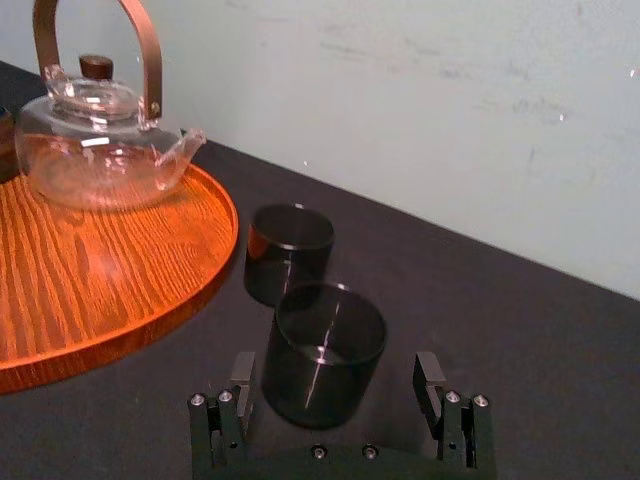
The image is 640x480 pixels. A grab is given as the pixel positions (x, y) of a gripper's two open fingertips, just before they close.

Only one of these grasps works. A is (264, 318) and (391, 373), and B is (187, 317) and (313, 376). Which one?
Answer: A

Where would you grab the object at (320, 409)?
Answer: [[255, 329], [392, 372]]

